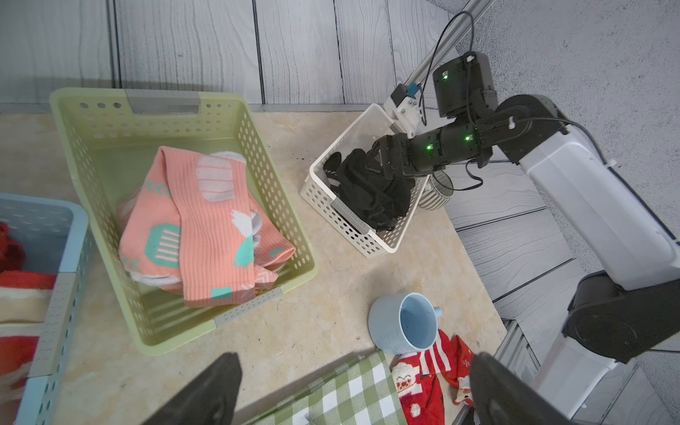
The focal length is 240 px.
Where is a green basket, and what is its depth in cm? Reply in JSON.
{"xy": [114, 126], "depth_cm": 31.0}
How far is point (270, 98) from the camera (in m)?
0.515
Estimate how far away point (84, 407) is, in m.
0.245
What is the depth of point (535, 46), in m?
0.522
